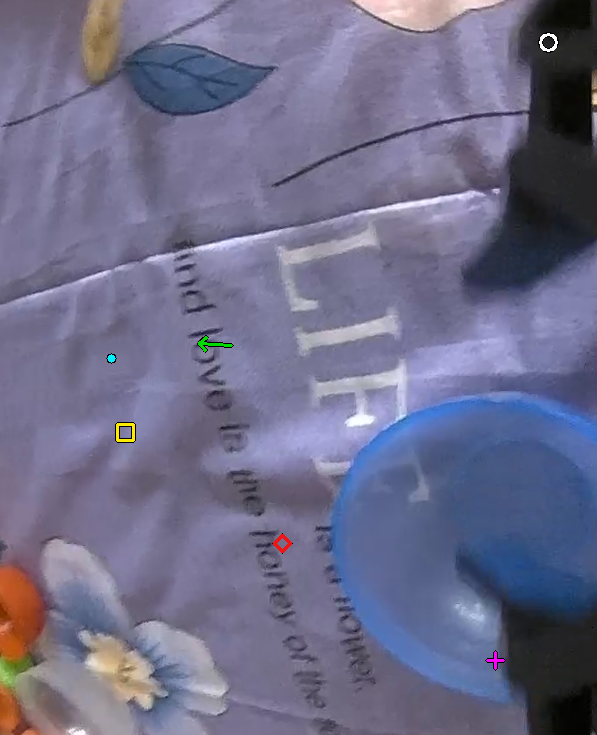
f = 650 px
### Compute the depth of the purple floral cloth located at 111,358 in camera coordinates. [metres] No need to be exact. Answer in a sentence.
I'd say 0.28 meters.

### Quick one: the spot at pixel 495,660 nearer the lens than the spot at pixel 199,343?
Yes.

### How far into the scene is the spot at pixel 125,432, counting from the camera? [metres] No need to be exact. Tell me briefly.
Maybe 0.29 meters.

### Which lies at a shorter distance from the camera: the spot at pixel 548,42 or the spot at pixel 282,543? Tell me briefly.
The spot at pixel 548,42, by the look of it.

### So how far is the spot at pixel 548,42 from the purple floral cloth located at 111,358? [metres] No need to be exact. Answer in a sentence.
They're about 0.24 meters apart.

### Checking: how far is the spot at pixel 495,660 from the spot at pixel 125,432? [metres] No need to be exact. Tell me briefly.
approx 0.19 meters

